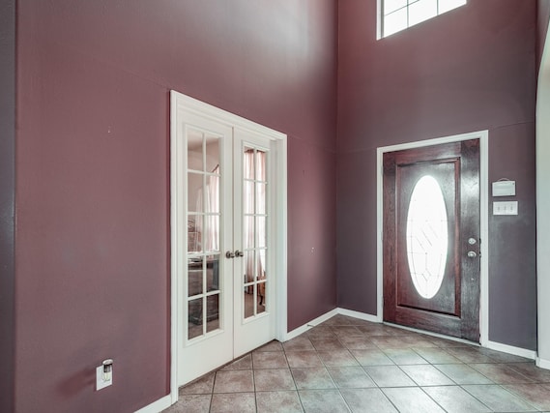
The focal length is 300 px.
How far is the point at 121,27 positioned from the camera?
74.6 inches

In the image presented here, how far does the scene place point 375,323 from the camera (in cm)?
367

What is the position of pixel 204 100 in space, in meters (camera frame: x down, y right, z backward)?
(-0.84, -0.56, -2.40)

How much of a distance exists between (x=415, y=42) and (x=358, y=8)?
3.26 feet

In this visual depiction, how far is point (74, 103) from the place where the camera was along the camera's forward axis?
169 centimetres

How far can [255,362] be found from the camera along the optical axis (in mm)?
2725

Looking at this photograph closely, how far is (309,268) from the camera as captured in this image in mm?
3595

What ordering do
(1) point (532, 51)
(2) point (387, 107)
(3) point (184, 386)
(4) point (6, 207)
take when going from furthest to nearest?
(2) point (387, 107) → (1) point (532, 51) → (3) point (184, 386) → (4) point (6, 207)

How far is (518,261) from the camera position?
2.83m

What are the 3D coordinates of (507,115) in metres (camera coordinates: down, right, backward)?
(-0.88, 2.27, -2.90)

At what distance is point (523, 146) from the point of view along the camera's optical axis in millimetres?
2816

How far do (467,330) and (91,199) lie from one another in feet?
11.8

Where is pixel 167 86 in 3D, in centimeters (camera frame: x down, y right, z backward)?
(-85, -76, -214)

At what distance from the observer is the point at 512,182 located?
2.85 metres

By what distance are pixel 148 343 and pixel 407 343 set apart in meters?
2.51

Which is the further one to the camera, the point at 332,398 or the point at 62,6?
the point at 332,398

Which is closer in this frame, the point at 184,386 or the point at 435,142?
the point at 184,386

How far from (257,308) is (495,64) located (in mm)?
3433

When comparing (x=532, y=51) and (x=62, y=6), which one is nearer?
(x=62, y=6)

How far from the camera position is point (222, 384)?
2.36m

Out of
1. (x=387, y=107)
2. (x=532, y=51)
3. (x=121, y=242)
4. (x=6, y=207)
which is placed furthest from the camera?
(x=387, y=107)

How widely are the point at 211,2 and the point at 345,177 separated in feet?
8.11

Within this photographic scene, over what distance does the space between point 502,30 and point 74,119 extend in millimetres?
3828
